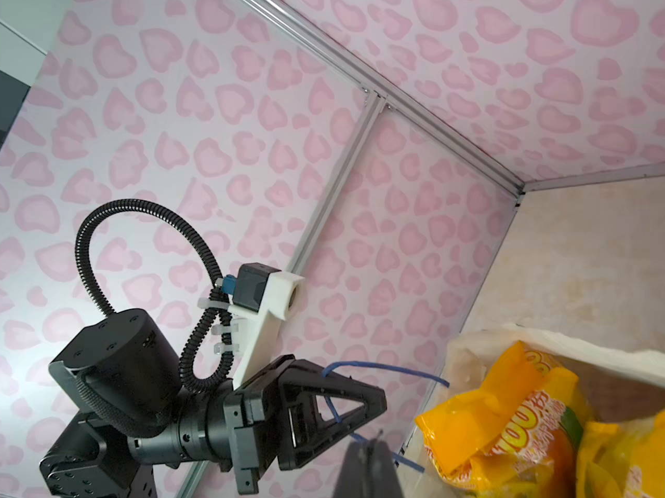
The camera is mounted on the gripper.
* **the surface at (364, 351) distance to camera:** 82 cm.
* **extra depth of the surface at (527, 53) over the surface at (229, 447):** 22 cm.
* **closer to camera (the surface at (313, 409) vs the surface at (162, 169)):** The surface at (313, 409).
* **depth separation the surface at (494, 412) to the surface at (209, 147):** 49 cm.
